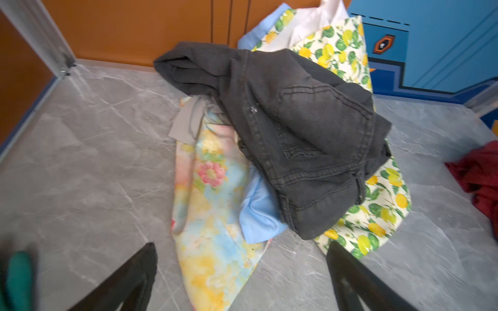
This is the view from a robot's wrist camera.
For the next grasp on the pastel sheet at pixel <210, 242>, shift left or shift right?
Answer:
Left, no doubt.
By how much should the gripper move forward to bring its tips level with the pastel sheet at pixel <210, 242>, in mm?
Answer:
That'd be 91 millimeters.
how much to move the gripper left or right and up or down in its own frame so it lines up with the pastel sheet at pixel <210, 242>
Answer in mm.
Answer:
Move 42 millimeters left and 109 millimeters down.
